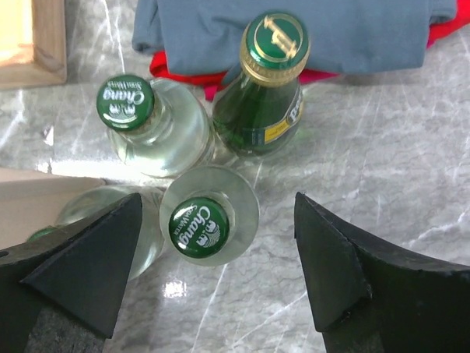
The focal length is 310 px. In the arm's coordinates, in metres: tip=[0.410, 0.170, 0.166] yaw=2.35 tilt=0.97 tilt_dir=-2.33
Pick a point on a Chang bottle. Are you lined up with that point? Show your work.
Chang bottle: pixel (159, 132)
Spot straight below the gripper: (216, 202)
Error right in the image ≈ -0.029 m
Error up in the image ≈ 0.036 m
Image right, in the arm's axes = (cos(yaw), sin(yaw)) = (cos(2.35), sin(2.35)) = (-0.703, 0.711)
Image up, in the arm's axes = (-sin(yaw), cos(yaw)) = (-0.711, -0.703)
Move = error right * image right + error up * image up = -0.029 * (-0.703, 0.711) + 0.036 * (-0.711, -0.703) = (-0.005, -0.046) m
Target = tip + move = (0.410, 0.170) + (-0.005, -0.046) = (0.405, 0.124) m
Length of the move = sqrt((-0.005)^2 + (-0.046)^2) = 0.046 m
Lined up (within 0.02 m)? 0.046 >= 0.02, so no
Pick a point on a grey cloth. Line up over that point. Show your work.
Grey cloth: pixel (366, 25)
Spot straight below the gripper: (216, 202)
Error right in the image ≈ 0.119 m
Error up in the image ≈ 0.148 m
Image right, in the arm's axes = (cos(yaw), sin(yaw)) = (cos(2.35), sin(2.35)) = (-0.703, 0.711)
Image up, in the arm's axes = (-sin(yaw), cos(yaw)) = (-0.711, -0.703)
Move = error right * image right + error up * image up = 0.119 * (-0.703, 0.711) + 0.148 * (-0.711, -0.703) = (-0.189, -0.019) m
Target = tip + move = (0.410, 0.170) + (-0.189, -0.019) = (0.221, 0.151) m
Length of the move = sqrt((-0.189)^2 + (-0.019)^2) = 0.190 m
Lined up already (within 0.02 m)? 0.190 >= 0.02, so no
